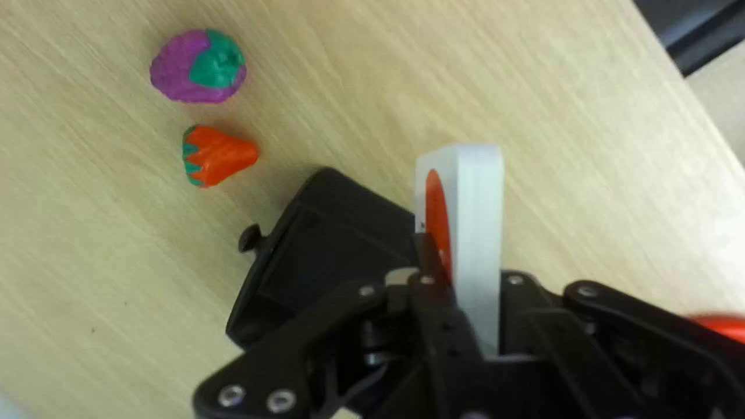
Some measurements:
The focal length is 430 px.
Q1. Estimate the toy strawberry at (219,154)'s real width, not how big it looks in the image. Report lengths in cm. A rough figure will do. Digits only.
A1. 4

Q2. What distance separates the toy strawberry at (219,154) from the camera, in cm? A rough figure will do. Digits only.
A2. 29

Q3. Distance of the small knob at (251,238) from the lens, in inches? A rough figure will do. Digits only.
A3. 13

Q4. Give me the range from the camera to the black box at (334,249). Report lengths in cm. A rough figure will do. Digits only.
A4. 34

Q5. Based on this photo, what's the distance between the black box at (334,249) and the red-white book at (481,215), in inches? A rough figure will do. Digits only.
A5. 9

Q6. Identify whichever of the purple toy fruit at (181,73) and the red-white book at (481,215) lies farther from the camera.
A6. purple toy fruit

